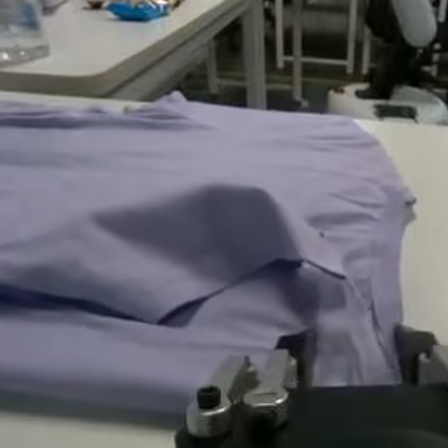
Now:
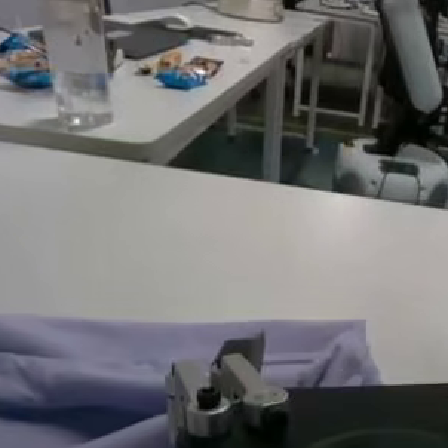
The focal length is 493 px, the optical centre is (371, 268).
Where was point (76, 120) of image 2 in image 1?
[3, 56]
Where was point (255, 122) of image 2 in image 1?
[237, 77]
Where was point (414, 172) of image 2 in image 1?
[412, 115]
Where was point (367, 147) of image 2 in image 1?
[358, 92]
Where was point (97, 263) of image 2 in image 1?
[12, 218]
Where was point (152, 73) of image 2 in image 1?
[103, 6]
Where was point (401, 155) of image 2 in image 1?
[396, 97]
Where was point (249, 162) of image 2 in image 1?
hidden
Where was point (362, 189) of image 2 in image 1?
hidden
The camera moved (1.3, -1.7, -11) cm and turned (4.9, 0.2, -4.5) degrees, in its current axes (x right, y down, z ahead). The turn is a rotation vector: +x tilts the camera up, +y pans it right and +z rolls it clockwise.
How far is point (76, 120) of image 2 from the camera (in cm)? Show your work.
Match in image 1: (3, 56)
Lens distortion: small
Without the rotation = (3, 56) rotated by (-4.9, -0.2, 4.5) degrees = (29, 77)
Parallax in x = 29 - 76 = -47 px
Pixels from centre = 29 - 371 = -342 px
Depth = (focal length * move right - pixels from centre * move ahead) / parallax = (493 * 1.3 - (-342) * (-11)) / (-47) = (640.9 - 3762) / (-47) = -3121.1 / (-47) = 66.4 cm
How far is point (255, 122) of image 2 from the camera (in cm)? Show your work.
Match in image 1: (237, 77)
Lens distortion: small
Without the rotation = (237, 77) rotated by (-4.9, -0.2, 4.5) degrees = (252, 114)
Parallax in y = 114 - 122 = -8 px, too small to triangulate
Depth by eye: about 338.6 cm
